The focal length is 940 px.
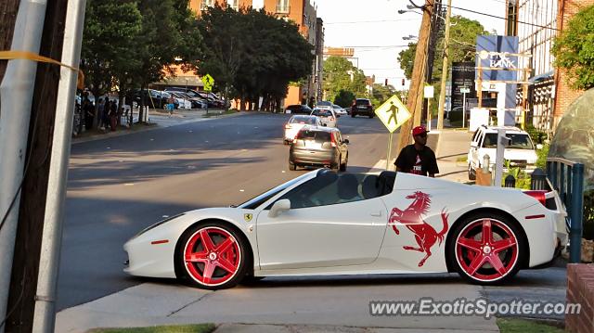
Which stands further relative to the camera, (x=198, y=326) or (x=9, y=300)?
(x=198, y=326)

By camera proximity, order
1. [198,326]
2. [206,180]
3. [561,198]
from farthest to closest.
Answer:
[206,180] → [561,198] → [198,326]

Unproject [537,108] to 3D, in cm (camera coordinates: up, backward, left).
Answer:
(346, -5594, -1427)

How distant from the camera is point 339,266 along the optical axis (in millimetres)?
9828

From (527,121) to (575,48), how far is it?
26704 millimetres

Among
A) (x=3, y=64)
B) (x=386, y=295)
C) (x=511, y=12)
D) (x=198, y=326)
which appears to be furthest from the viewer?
(x=511, y=12)

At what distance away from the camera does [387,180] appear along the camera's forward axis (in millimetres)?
10133

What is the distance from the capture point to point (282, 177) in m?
29.7

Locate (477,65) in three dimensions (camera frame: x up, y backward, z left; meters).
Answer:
(6.01, -56.06, -10.72)

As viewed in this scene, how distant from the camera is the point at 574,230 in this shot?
11.6 m

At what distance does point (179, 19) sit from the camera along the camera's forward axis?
58.5m

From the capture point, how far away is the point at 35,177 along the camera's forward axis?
4.88m

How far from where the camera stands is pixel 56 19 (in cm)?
496

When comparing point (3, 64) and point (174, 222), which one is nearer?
point (3, 64)

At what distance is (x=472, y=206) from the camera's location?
9.77 meters

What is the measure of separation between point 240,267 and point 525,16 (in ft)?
185

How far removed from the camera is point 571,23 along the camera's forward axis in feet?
108

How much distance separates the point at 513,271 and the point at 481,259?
358 mm

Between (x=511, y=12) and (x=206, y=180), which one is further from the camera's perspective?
(x=511, y=12)

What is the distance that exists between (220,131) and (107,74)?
33.5 feet

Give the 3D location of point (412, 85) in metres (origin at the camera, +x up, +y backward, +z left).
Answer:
(2.55, -29.83, -3.65)

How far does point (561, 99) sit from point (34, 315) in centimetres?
4125

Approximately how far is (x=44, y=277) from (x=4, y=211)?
0.41 m
